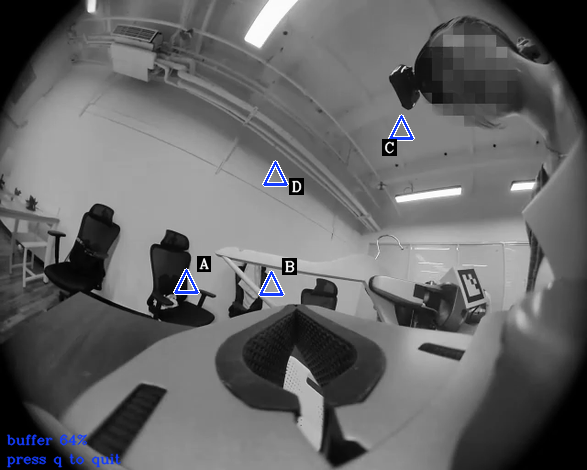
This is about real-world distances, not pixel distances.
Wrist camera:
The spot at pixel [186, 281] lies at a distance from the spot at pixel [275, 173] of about 202 centimetres.
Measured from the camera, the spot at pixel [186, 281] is 132 centimetres away.
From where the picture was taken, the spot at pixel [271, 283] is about 204 centimetres away.
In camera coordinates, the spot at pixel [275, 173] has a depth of 221 centimetres.
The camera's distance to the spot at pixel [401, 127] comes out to 166 centimetres.
